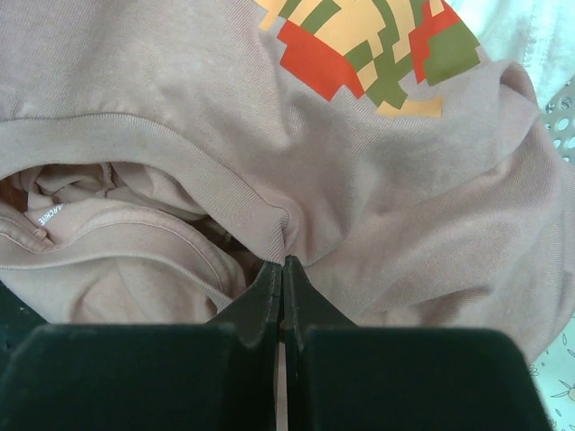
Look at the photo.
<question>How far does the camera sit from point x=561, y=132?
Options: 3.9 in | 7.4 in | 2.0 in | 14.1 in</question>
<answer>7.4 in</answer>
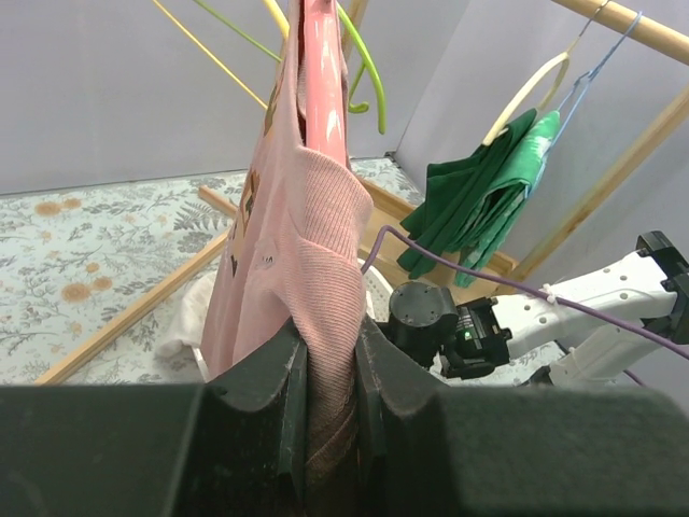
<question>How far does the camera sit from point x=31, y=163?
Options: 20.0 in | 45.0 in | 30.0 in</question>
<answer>30.0 in</answer>
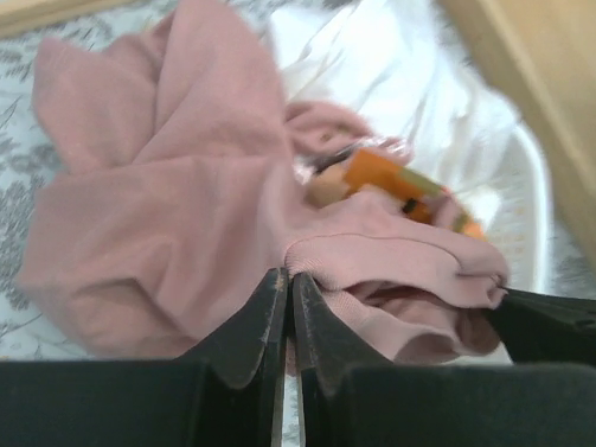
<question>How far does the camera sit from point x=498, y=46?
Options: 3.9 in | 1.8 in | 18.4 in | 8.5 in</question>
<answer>18.4 in</answer>
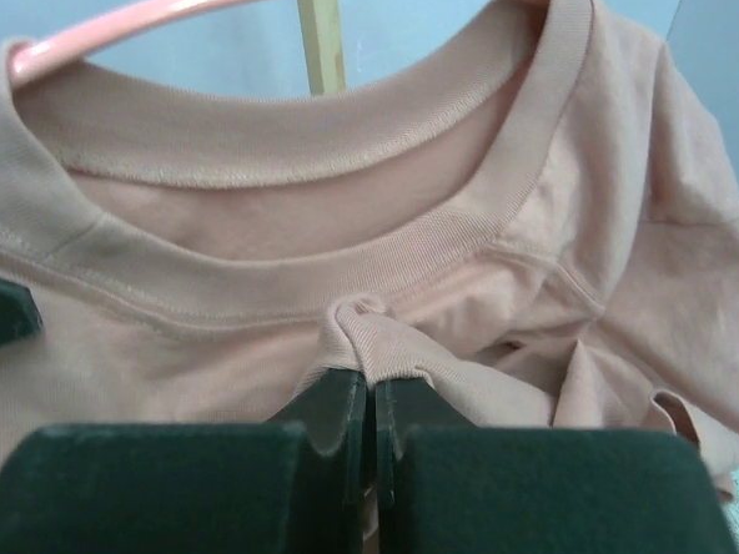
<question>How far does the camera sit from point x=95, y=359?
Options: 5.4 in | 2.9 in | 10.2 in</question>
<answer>5.4 in</answer>
